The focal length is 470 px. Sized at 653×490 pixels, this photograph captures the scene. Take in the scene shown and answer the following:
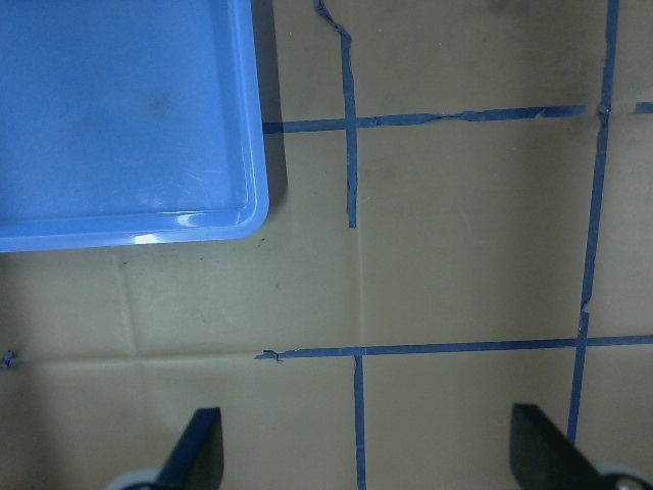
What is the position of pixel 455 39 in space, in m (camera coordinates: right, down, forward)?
(0.114, -0.186, 0.428)

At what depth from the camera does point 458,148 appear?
453 mm

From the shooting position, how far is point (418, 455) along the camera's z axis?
21.45 inches

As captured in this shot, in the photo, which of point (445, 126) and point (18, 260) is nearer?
point (445, 126)

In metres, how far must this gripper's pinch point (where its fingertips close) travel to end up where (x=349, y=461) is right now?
0.43

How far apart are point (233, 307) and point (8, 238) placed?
0.23 metres

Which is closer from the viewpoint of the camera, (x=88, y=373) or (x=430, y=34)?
(x=430, y=34)

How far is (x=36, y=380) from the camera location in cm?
53.0

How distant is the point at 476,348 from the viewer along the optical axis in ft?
1.67

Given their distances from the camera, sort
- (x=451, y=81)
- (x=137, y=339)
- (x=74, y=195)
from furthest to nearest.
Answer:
(x=137, y=339) → (x=74, y=195) → (x=451, y=81)

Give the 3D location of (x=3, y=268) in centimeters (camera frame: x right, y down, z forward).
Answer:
(-34.1, 2.5, 49.6)

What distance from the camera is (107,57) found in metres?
0.44

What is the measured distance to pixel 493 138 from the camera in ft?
1.48

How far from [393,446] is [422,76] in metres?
0.40

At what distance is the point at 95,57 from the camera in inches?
17.20

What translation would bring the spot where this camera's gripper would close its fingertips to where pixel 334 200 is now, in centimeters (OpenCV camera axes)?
(-0.6, -10.2, 30.8)

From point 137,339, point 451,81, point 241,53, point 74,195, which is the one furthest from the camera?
point 137,339

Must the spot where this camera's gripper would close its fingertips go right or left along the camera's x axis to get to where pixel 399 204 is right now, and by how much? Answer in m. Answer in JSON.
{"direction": "right", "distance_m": 0.058}

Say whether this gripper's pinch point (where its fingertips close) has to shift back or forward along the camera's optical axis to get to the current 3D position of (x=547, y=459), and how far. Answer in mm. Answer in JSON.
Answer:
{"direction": "back", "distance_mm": 40}

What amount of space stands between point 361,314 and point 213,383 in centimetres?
18.2

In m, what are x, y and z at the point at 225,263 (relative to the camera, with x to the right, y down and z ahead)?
(-0.106, 0.019, 0.488)

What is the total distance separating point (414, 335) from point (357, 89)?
257 millimetres

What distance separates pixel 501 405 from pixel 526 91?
332 mm

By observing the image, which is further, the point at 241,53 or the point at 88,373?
the point at 88,373

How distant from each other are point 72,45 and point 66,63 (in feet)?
0.06

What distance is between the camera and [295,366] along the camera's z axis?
0.52m

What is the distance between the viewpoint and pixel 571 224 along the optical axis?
0.47 m
